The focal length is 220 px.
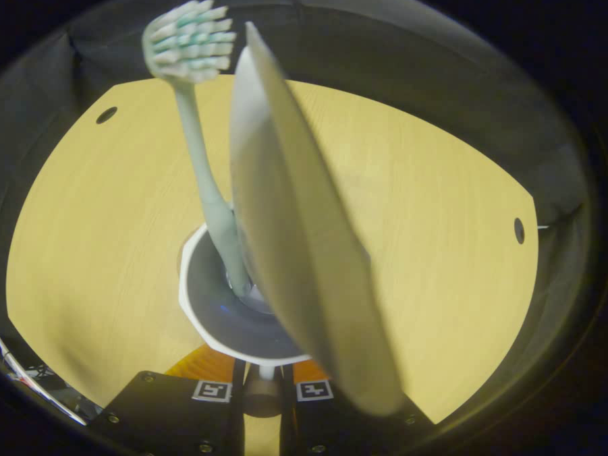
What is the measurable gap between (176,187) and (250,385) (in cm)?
25.3

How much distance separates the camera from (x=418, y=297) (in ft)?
0.765

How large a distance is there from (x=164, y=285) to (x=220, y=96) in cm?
33.7

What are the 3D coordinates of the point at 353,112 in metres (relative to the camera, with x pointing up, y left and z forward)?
(0.206, -0.087, 0.297)

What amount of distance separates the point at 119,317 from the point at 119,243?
0.369ft

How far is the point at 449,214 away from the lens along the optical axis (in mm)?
266

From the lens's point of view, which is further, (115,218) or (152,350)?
(115,218)

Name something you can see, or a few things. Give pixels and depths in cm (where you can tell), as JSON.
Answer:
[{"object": "white cup", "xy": [210, 332]}, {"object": "toothpaste tube", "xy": [298, 238]}, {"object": "pale green toothbrush", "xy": [199, 157]}, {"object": "wooden desktop", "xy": [102, 218], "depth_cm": 20.5}]

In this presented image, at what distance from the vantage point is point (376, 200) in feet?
0.848

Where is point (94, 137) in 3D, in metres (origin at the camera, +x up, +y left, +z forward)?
(0.207, 0.389, 0.233)

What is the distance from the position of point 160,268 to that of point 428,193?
364 millimetres

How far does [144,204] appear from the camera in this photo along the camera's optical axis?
221 mm

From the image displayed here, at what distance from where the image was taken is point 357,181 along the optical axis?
0.262 m

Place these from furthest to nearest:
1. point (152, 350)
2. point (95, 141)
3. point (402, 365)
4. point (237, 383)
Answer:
point (95, 141)
point (402, 365)
point (152, 350)
point (237, 383)

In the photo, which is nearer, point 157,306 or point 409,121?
point 157,306

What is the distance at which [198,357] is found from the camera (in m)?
0.086

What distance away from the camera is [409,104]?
315mm

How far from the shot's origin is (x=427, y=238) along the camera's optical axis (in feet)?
0.831
